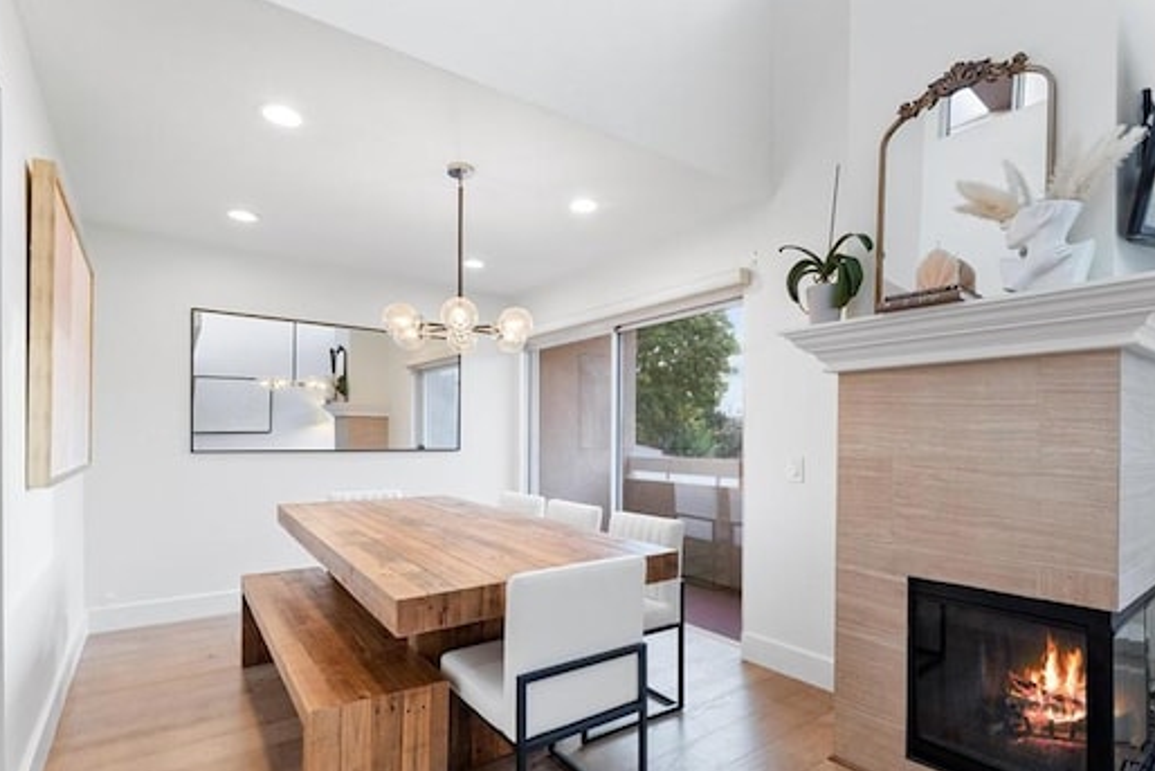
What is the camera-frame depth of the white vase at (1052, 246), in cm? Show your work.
Opposite edges: (1007, 246), (1095, 246)
Real span across the view ~ 24.8 cm
Apparent span = 1095 - 1007 = 88 px
Focal length ~ 610 px
Depth = focal length * real span / apparent span = 610 * 24.8 / 88 = 171.9 cm
